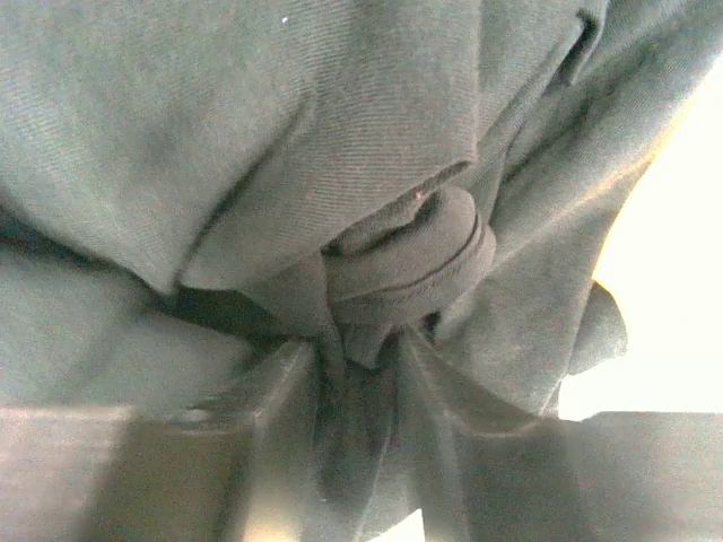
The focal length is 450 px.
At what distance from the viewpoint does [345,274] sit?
11.2 centimetres

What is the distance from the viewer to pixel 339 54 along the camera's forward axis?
77mm

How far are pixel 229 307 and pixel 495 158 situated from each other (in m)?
0.08

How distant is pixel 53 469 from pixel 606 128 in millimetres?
141

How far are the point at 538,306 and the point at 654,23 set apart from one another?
8.6 centimetres

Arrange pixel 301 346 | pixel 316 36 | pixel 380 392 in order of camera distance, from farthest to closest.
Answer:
pixel 380 392, pixel 301 346, pixel 316 36

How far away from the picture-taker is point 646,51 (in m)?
0.12

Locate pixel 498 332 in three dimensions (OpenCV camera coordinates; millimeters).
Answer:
(46, 19, 149)

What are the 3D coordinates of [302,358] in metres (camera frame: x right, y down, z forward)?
(-0.015, 0.020, 0.109)

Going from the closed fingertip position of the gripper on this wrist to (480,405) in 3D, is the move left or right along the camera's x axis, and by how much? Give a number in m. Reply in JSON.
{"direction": "right", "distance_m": 0.023}

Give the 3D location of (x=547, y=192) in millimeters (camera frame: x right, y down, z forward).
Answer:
(54, -24, 129)

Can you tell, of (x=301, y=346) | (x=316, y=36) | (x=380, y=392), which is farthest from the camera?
(x=380, y=392)

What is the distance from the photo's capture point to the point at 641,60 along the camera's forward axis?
121 millimetres

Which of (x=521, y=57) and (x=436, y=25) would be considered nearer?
(x=436, y=25)

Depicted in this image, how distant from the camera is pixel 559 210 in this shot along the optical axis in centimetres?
13.1

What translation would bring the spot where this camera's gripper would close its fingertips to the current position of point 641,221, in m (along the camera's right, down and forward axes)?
(0.120, -0.042, 0.037)

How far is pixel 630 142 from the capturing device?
0.407 feet

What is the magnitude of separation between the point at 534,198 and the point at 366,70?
0.07 meters

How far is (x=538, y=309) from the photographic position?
150 mm

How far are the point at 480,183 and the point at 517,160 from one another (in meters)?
0.02

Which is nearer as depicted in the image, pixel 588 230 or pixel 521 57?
pixel 521 57

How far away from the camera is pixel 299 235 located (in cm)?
9.5

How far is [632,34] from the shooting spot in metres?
0.12

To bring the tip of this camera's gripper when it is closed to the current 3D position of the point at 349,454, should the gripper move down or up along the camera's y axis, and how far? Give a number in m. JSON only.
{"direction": "down", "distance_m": 0.035}

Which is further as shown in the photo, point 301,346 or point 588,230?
point 588,230

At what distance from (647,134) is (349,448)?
0.13 metres

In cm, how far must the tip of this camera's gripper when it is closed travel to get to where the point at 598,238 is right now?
8.7
